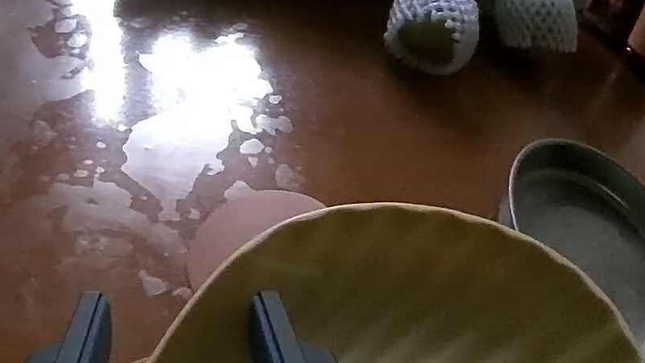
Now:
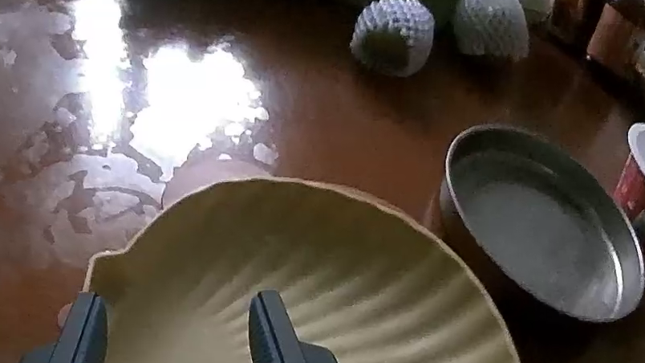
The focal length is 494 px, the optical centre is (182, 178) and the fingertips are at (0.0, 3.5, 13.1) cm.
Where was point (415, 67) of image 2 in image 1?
[460, 64]
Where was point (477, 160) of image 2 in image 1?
[537, 179]
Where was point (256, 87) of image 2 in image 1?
[274, 89]
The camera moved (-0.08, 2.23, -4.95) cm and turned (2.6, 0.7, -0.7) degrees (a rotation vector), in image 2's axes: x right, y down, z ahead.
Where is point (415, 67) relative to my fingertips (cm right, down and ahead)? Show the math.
Match in image 1: (460, 64)
Lens distortion: too large to triangulate
Depth by eye ≈ 30.0 cm
Right of the camera ≈ 15.8 cm
Down from the camera ≈ -7.4 cm
Offset = (right, down, depth) - fingertips = (15.8, -7.4, 30.0) - (0.0, 3.5, 13.1) = (15.8, -10.9, 16.9) cm
Would closing now pinch that exact spot? no
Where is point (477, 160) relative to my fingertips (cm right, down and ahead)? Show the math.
Match in image 1: (537, 179)
Lens distortion: too large to triangulate
Depth by eye ≈ 24.6 cm
Right of the camera ≈ 16.9 cm
Down from the camera ≈ -1.0 cm
Offset = (right, down, depth) - fingertips = (16.9, -1.0, 24.6) - (0.0, 3.5, 13.1) = (16.9, -4.5, 11.5) cm
Would closing now pinch that exact spot? no
